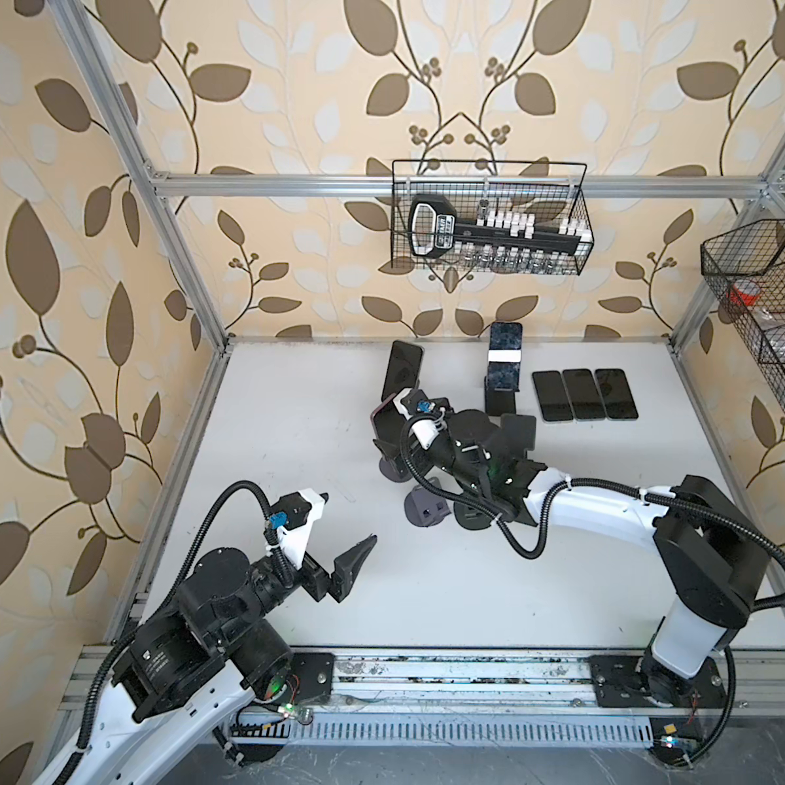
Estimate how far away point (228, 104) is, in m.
0.85
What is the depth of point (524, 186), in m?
0.92
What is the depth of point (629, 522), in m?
0.51
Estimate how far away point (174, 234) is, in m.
1.02
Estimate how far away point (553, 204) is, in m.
0.95
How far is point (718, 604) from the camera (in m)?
0.47
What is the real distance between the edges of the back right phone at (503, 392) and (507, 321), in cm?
15.4
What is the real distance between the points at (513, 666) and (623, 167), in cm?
91.1
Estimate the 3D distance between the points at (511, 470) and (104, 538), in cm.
71.7
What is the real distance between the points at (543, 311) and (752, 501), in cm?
60.4
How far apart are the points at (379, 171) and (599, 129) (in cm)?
40.8
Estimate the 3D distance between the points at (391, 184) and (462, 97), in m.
0.19
